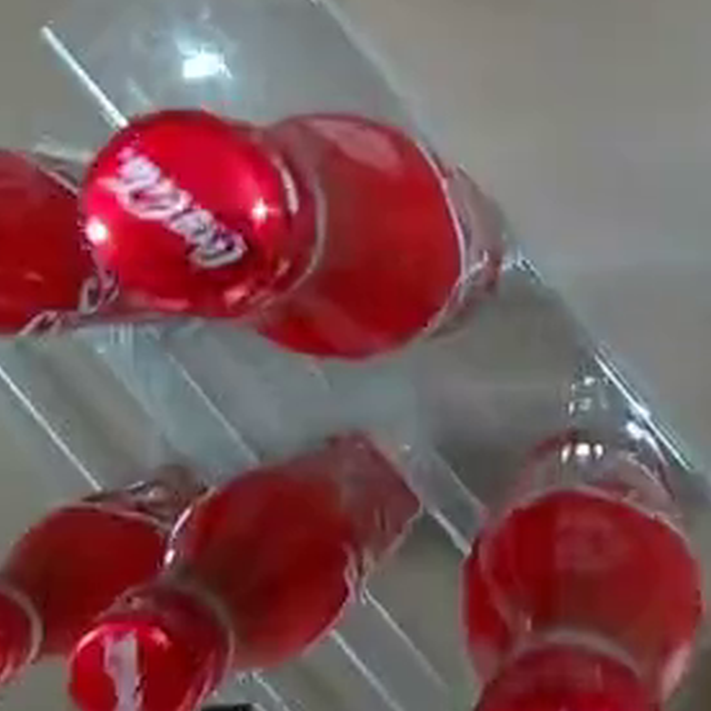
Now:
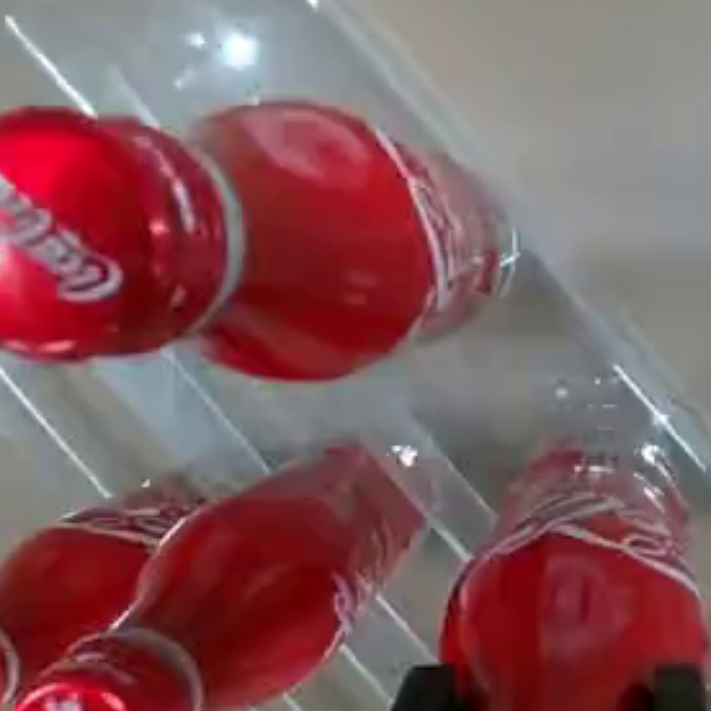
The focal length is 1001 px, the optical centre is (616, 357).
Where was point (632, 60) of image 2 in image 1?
[616, 85]
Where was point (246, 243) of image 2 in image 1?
[325, 228]
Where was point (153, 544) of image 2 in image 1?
[167, 520]
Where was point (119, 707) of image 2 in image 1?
[169, 646]
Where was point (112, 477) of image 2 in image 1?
[105, 471]
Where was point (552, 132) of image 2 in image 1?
[539, 150]
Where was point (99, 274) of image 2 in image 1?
[226, 245]
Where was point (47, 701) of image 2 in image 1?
[104, 640]
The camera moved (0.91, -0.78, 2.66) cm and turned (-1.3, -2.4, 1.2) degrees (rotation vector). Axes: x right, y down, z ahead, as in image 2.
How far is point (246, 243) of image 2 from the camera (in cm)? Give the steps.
Match in image 1: (325, 228)
Lens distortion: small
Without the rotation = (325, 228) rotated by (1.3, 2.4, -1.2) degrees = (366, 212)
Disparity in x = 366 - 246 = 120 px
Pixels from centre = 366 - 616 = -250 px
Depth = (focal length · move right - pixels from centre · move ahead) / disparity = (1001 · 0.91 - (-250) · 2.66) / 120 = (910.91 - (-665)) / 120 = 1575.91 / 120 = 13.1 cm
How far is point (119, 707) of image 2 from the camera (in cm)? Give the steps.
Match in image 1: (169, 646)
Lens distortion: small
Without the rotation = (169, 646) rotated by (1.3, 2.4, -1.2) degrees = (227, 625)
Disparity in x = 227 - 119 = 108 px
Pixels from centre = 227 - 616 = -389 px
Depth = (focal length · move right - pixels from centre · move ahead) / disparity = (1001 · 0.91 - (-389) · 2.66) / 108 = (910.91 - (-1034.74)) / 108 = 1945.65 / 108 = 18.0 cm
